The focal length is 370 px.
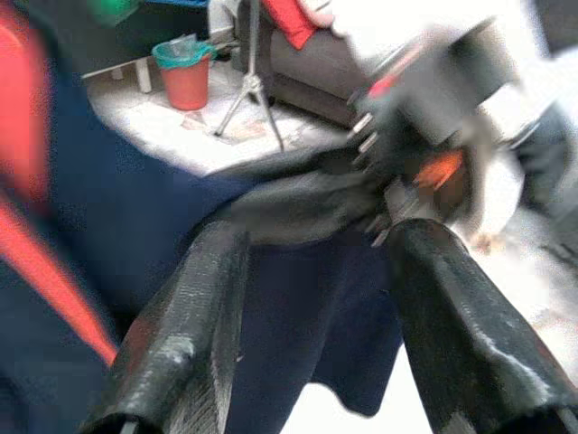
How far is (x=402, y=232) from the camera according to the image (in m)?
0.089

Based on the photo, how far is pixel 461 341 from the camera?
0.060 meters

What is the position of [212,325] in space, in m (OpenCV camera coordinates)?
(-0.013, 0.018, 0.059)

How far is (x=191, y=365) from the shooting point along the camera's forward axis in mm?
55

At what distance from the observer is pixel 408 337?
84mm

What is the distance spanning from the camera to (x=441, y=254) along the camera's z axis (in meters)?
0.073

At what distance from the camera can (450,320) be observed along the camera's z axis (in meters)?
0.063

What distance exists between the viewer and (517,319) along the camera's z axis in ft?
0.195

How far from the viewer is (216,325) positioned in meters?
0.060

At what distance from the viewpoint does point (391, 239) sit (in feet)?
0.315
